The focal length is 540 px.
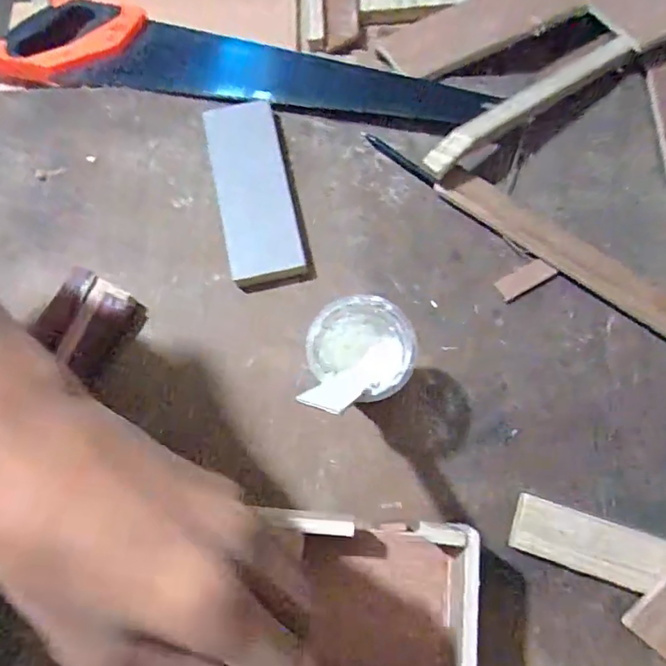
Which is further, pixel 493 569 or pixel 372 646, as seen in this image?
pixel 493 569

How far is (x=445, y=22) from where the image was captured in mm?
542

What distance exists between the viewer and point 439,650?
1.114 feet

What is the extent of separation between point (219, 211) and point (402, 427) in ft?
0.82

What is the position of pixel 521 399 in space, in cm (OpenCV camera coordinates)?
(15.2, 5.4, 43.5)

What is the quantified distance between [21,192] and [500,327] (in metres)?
0.45

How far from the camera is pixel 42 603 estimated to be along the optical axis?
0.554 ft

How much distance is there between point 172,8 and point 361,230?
16.19 inches

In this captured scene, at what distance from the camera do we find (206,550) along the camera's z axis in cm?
16.9

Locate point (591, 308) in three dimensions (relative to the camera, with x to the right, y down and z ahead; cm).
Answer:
(21.8, -2.1, 45.3)

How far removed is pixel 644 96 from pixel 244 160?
35.8 centimetres

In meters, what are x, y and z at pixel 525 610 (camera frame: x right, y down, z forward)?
(0.142, 0.205, 0.398)

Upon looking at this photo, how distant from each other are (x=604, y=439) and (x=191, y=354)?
1.121 feet

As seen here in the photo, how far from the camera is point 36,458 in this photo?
0.565ft

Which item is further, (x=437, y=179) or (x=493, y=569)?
(x=437, y=179)

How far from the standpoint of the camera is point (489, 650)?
396 millimetres

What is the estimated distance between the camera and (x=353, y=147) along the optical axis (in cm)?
49.8

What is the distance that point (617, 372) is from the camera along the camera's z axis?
44.0 centimetres

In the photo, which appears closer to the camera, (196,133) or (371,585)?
(371,585)

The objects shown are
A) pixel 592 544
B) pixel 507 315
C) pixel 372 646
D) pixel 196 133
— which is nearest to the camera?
pixel 372 646

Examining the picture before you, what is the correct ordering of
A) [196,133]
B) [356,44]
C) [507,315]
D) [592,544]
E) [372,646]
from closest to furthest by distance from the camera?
[372,646] < [592,544] < [507,315] < [196,133] < [356,44]

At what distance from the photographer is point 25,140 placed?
522 millimetres

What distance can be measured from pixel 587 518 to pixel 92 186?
507mm
